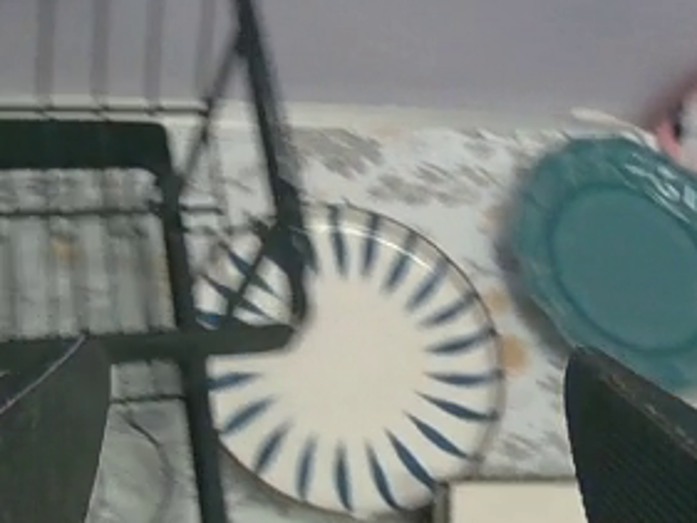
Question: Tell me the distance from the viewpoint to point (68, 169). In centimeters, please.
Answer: 57.6 cm

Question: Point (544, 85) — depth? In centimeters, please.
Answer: 74.5 cm

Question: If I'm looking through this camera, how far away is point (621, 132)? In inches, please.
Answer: 31.0 in

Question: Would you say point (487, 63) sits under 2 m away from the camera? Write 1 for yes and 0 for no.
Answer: 1

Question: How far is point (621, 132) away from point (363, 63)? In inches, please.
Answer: 9.5 in

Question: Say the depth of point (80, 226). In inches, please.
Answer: 23.1 in

